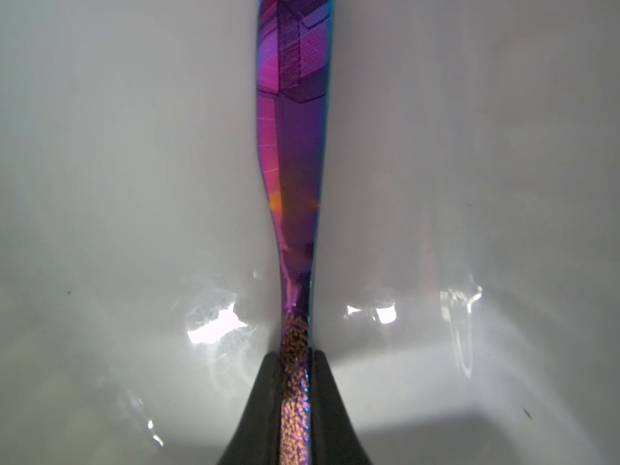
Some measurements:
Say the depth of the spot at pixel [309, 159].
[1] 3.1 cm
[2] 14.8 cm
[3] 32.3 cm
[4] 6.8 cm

4

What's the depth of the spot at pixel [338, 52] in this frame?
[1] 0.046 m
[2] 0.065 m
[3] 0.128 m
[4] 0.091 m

2

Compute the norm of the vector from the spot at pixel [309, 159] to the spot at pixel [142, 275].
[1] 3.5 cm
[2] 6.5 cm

2

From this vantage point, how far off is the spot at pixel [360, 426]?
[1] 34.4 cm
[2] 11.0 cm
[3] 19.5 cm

2

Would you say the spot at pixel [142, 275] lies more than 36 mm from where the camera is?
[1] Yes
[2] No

1

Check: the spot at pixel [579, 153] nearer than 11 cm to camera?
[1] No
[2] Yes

2

